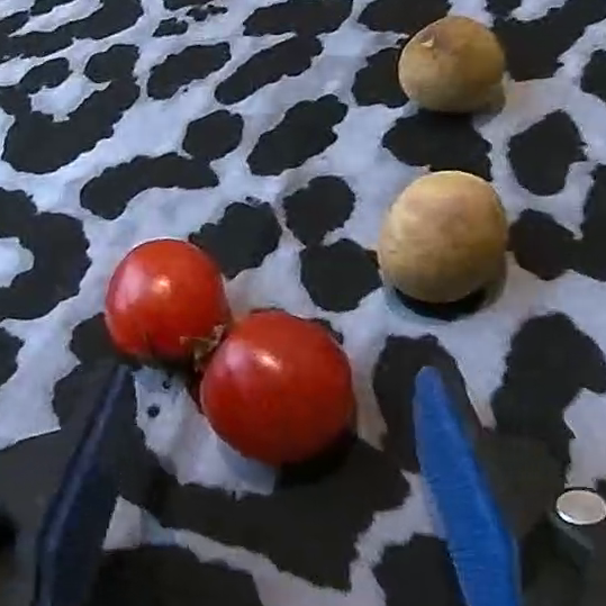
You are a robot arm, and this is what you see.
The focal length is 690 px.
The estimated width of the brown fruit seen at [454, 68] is 2.8 cm.
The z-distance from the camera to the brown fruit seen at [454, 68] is 16.9 cm.
